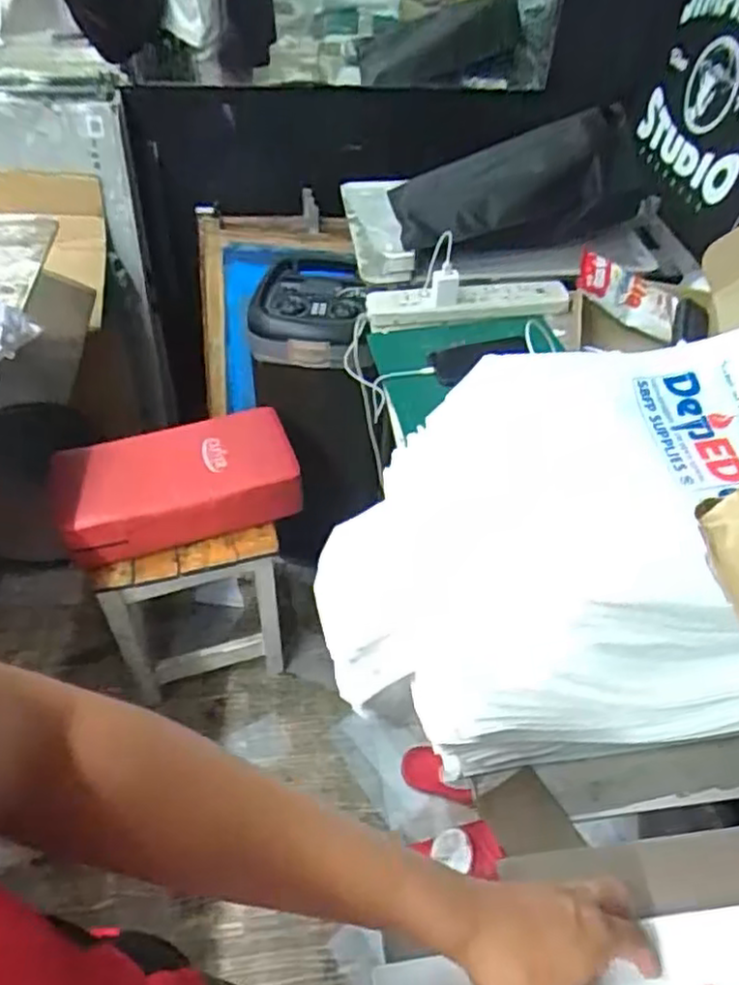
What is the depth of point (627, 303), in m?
1.079
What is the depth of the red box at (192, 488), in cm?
121.0
